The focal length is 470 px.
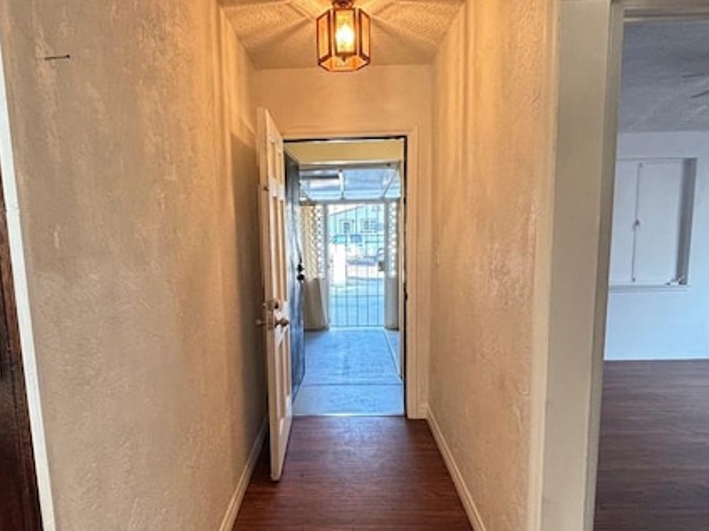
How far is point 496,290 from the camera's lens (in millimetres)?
1842

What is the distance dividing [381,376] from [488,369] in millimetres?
2633

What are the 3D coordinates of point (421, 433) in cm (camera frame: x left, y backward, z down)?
(-45, -314, 114)

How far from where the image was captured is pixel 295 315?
4.29 meters

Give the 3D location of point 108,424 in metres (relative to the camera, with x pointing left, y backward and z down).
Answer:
(0.59, -1.07, 0.38)

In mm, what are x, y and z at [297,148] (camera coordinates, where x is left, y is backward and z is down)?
(586, -4817, -1163)

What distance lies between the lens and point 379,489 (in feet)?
8.00

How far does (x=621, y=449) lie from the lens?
118 inches

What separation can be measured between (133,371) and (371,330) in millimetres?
5511

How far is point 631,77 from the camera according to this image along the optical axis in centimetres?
331

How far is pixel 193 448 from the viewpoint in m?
1.64

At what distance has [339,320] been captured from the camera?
7100 mm

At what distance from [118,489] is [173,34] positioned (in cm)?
143

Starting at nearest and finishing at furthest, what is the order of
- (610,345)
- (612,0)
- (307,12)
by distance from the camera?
(612,0) < (307,12) < (610,345)

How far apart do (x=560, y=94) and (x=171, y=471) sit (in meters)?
1.59

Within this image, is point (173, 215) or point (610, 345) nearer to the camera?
point (173, 215)

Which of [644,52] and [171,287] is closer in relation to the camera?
[171,287]

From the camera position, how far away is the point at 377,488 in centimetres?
245

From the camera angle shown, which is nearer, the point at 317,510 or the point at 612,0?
the point at 612,0

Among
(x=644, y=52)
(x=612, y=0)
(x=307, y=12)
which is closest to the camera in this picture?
(x=612, y=0)

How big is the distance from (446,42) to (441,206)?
0.91 meters

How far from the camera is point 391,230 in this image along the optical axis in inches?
277

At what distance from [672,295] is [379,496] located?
13.7 feet
